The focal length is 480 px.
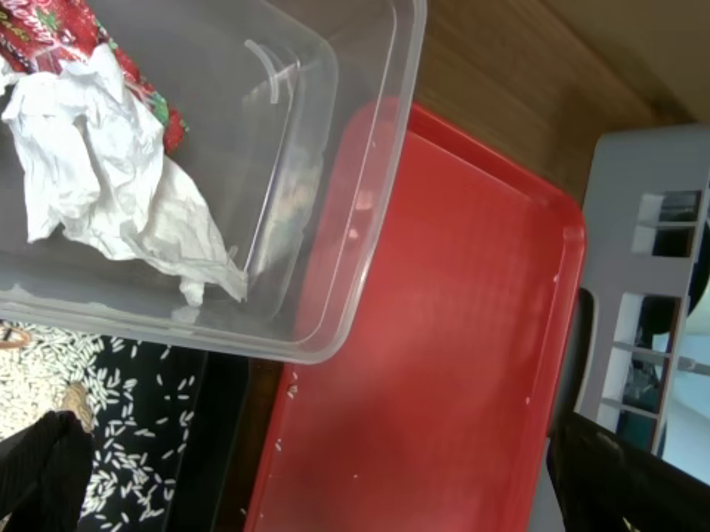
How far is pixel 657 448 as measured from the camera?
41.9 cm

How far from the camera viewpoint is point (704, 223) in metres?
0.423

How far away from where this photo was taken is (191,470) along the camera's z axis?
0.897 ft

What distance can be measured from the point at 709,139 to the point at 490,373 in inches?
10.73

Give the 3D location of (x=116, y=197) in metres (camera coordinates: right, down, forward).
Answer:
(-0.109, -0.031, 0.212)

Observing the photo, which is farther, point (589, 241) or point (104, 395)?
point (589, 241)

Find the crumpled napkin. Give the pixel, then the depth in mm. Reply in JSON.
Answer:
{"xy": [107, 186], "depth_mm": 210}

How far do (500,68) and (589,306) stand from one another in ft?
0.781

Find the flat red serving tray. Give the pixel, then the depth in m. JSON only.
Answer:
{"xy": [440, 340], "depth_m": 0.391}

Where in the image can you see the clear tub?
(355, 235)

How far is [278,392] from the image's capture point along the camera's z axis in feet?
1.009

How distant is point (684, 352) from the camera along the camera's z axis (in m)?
0.516

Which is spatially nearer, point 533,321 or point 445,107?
point 445,107

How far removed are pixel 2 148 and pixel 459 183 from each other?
0.308 meters

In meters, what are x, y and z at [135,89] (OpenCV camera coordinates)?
(-0.100, -0.080, 0.211)

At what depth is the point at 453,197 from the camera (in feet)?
1.278

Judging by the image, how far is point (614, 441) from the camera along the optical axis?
80 mm

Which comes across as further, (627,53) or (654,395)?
(627,53)

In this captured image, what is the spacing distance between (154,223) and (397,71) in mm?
134

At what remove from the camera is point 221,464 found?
0.273 m
